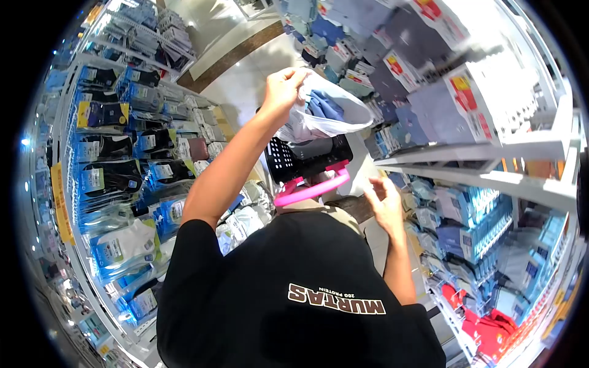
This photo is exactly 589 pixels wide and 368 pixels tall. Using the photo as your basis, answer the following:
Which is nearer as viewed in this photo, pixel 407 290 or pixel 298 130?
pixel 407 290

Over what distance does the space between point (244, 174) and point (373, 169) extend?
133.9 cm

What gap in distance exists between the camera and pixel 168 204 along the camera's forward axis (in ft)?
1.608

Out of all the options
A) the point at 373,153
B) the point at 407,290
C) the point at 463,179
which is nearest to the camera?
the point at 407,290

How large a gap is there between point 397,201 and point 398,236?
79 millimetres

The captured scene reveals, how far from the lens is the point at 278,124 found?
311mm

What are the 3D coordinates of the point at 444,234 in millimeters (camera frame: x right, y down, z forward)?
(484, 132, 520)

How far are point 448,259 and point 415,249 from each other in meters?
1.006

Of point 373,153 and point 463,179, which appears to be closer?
point 463,179

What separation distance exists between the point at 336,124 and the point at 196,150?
732 mm

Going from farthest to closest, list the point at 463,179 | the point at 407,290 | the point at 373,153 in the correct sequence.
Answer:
the point at 373,153
the point at 463,179
the point at 407,290

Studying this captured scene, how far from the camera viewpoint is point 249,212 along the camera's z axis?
88.6 centimetres

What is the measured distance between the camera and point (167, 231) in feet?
1.546

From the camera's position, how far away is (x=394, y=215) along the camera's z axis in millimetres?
388

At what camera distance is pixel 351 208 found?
1395mm

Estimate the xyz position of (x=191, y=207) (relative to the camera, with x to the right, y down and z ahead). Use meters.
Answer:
(-0.193, 0.019, 0.275)

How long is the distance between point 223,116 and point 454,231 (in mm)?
1889

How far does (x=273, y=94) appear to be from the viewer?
28.2 centimetres

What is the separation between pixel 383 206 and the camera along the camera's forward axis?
39.5 cm

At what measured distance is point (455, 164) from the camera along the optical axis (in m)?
0.568

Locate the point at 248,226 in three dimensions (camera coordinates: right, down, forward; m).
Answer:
(-0.276, 0.139, 0.850)

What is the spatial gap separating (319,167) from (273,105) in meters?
1.268
